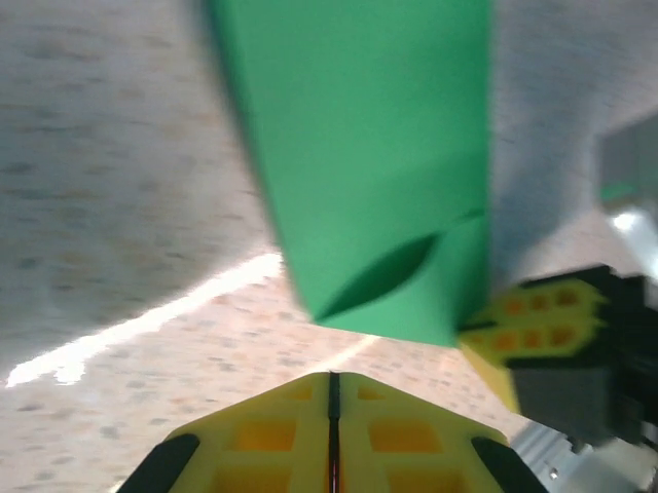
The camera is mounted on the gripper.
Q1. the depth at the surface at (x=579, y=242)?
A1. 9.6 inches.

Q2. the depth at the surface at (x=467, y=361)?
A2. 7.8 inches.

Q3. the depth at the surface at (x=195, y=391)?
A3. 4.8 inches.

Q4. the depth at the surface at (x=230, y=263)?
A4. 4.5 inches.

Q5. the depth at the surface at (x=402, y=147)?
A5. 5.2 inches.

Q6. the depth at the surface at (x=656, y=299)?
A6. 6.0 inches.

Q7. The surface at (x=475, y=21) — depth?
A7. 5.2 inches.

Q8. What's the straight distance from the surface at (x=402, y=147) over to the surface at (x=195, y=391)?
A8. 4.0 inches.

